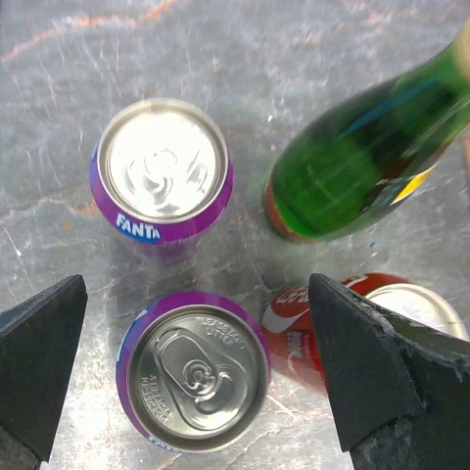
> Is the red aluminium drink can at column 288, row 325 nearer the camera than the purple Fanta can at column 162, row 170, or is it the reverse?
the purple Fanta can
> Width across the purple Fanta can at column 162, row 170, please.
2.4 inches
> distance camera the green bottle
6.4 inches
